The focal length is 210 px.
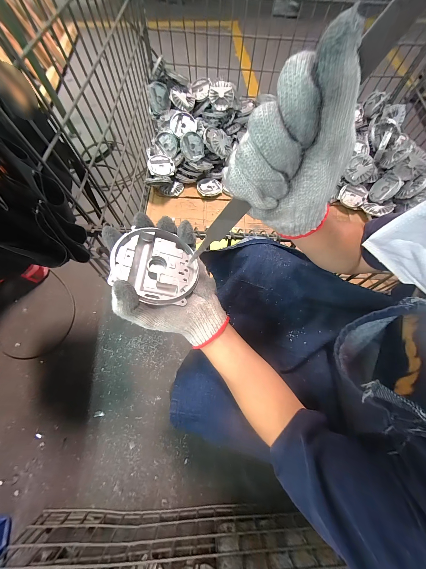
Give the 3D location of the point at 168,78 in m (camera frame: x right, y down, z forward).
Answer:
(-0.204, -0.937, 0.939)

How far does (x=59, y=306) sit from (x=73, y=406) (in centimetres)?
39.2

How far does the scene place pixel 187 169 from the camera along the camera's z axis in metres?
0.93

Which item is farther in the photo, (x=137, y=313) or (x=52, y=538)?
(x=52, y=538)

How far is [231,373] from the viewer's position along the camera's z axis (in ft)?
0.95

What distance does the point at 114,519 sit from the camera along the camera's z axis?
528mm

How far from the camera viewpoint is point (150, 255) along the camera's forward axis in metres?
0.29

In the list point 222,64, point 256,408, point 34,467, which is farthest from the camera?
point 222,64

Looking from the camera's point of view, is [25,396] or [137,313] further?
[25,396]

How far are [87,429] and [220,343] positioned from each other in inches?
29.05

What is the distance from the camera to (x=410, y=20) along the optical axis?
0.13m

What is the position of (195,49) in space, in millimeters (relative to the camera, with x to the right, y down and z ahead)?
(-78, -1031, 906)

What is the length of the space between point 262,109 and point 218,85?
3.613 ft

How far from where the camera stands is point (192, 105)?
0.96 meters

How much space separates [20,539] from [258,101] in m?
1.70

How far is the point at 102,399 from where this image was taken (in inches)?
29.26

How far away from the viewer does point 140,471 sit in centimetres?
66.7

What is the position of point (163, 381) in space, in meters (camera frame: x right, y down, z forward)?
(-0.187, 0.365, 0.778)

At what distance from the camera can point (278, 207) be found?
206mm

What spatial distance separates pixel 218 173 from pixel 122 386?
991 mm

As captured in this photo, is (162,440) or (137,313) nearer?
(137,313)

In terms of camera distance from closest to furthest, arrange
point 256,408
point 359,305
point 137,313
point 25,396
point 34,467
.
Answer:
point 137,313 < point 256,408 < point 359,305 < point 34,467 < point 25,396

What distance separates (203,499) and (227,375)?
65.4cm
